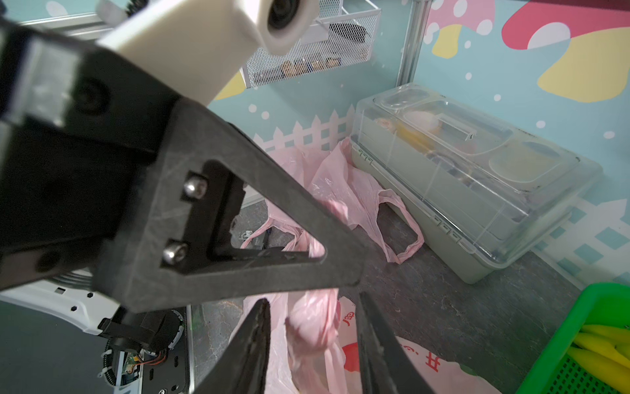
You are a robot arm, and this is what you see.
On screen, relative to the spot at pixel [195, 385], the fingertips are higher.
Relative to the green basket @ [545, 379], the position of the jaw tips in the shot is higher.
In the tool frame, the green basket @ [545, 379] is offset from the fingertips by 0.295 m right, 0.235 m down and 0.089 m forward.
